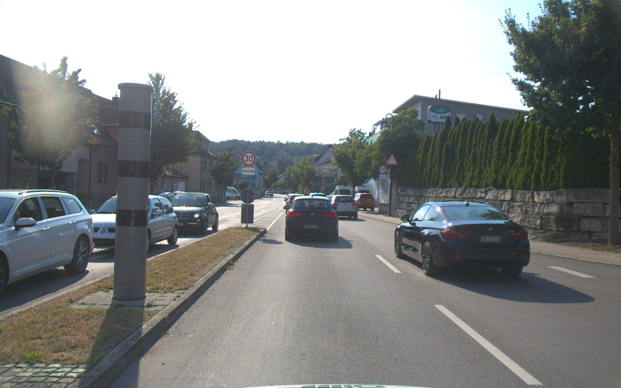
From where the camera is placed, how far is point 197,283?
26.7 ft

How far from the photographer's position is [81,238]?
9.60m

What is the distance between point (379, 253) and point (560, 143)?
30.5 ft

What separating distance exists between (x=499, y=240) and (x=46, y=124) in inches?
1059

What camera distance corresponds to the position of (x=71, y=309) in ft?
20.1

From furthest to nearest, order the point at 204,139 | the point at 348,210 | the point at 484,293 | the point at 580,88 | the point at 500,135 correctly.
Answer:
the point at 204,139 → the point at 348,210 → the point at 500,135 → the point at 580,88 → the point at 484,293

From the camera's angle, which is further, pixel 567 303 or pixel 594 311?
pixel 567 303

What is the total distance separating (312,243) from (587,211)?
912 centimetres

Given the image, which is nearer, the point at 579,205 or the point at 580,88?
the point at 580,88

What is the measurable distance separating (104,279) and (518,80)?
1253cm

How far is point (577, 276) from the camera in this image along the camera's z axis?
32.8ft

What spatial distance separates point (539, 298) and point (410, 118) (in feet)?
101

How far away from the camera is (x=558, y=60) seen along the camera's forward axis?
1439 cm

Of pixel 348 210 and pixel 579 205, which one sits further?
pixel 348 210

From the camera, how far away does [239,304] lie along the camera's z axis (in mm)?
7249

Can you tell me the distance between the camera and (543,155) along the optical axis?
19.7m

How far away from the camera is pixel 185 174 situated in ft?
233

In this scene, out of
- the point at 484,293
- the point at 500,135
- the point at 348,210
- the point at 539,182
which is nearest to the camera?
the point at 484,293

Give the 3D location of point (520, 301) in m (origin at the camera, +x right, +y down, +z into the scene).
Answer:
(3.00, 1.54, 7.65)

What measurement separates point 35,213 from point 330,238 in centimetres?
932

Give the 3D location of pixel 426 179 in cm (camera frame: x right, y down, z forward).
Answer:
(673, -66, 3165)

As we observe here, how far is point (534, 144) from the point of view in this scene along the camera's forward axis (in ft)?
66.5

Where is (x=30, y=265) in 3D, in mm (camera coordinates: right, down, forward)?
(-4226, 1054, 7740)
